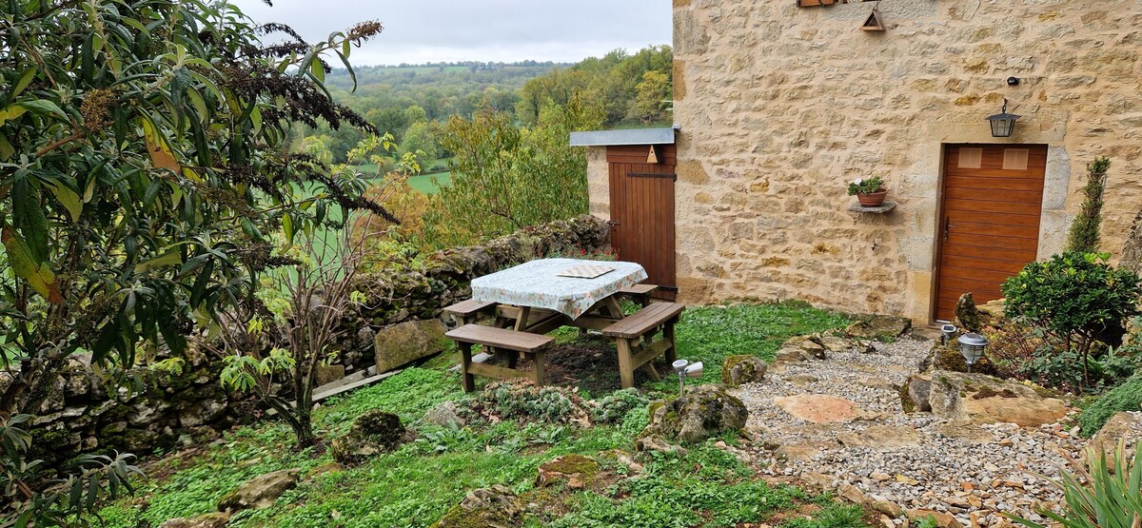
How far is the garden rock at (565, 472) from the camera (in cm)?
370.3
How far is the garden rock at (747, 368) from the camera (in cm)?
555.1
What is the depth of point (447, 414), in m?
5.090
